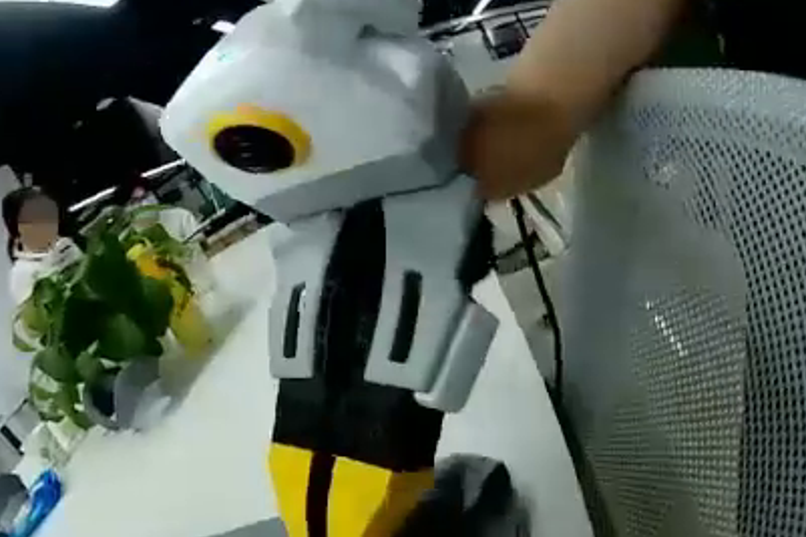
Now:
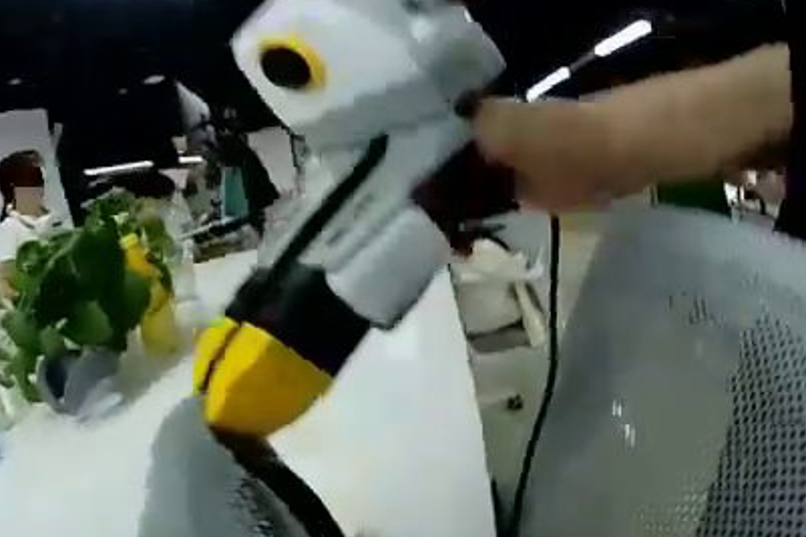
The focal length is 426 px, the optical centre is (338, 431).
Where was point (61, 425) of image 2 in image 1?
[118, 440]
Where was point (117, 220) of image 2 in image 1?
[118, 236]
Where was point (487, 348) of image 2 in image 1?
[509, 265]
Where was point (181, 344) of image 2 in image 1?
[216, 335]
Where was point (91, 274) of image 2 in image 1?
[109, 292]
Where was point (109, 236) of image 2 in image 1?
[115, 253]
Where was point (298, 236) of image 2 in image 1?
moved
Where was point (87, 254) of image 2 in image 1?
[99, 275]
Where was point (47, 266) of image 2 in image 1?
[64, 298]
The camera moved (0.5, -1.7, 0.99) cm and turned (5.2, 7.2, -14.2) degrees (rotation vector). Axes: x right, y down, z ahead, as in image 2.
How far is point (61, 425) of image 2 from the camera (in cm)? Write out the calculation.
Match in image 1: (118, 440)
Lens distortion: too large to triangulate
Depth by eye ≈ 52.9 cm
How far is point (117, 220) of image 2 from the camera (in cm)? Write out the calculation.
Match in image 1: (118, 236)
Lens distortion: too large to triangulate
Depth by eye ≈ 54.7 cm
